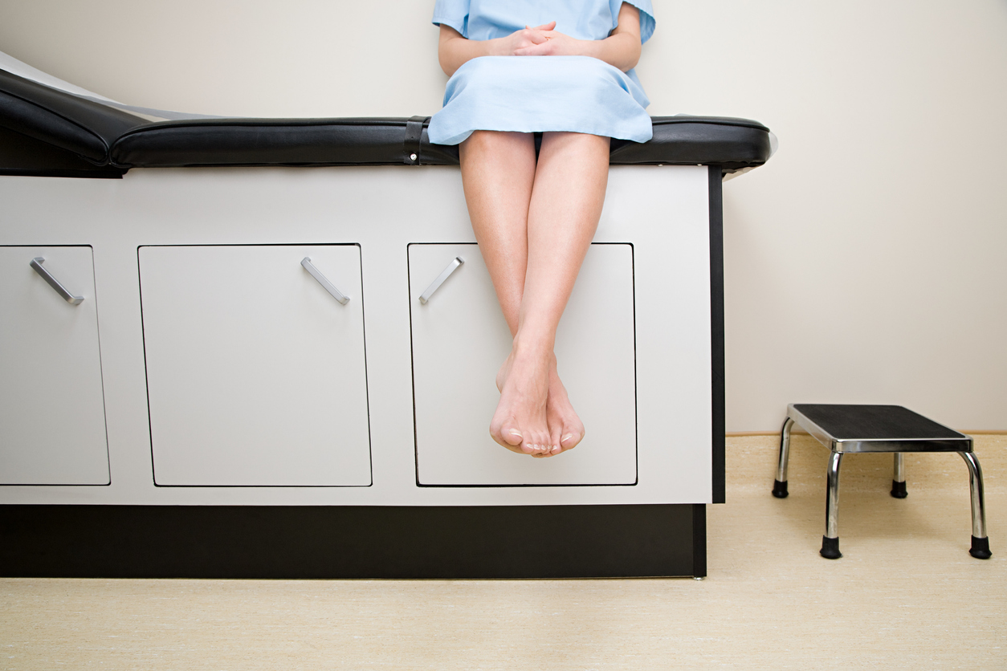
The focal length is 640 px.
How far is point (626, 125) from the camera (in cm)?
99.4
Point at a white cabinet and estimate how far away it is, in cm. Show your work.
Location: (256, 365)
Edges: (211, 246), (300, 484)
Size in the image = sqrt((300 - 211)^2 + (484 - 246)^2) = 254 px
Actual size: about 42.9 cm
Distance from the camera = focal length * actual size / size in the image = 640 * 42.9 / 254 = 108.1 cm
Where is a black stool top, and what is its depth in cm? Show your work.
Location: (876, 428)
Edges: (788, 413), (971, 441)
Size in the image = sqrt((971 - 788)^2 + (441 - 413)^2) = 185 px
Actual size: about 36.3 cm
Distance from the camera = focal length * actual size / size in the image = 640 * 36.3 / 185 = 125.6 cm
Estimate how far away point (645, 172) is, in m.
1.039
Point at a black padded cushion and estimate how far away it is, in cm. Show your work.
Location: (393, 142)
Edges: (116, 142), (765, 142)
Size in the image = 765 - 116 = 649 px
Actual size: about 103.1 cm
Distance from the camera = focal length * actual size / size in the image = 640 * 103.1 / 649 = 101.7 cm
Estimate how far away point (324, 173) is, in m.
1.052
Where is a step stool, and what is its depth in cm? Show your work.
Location: (879, 437)
Edges: (784, 428), (982, 486)
Size in the image = sqrt((982 - 784)^2 + (486 - 428)^2) = 206 px
Actual size: about 39.2 cm
Distance from the camera = focal length * actual size / size in the image = 640 * 39.2 / 206 = 121.8 cm
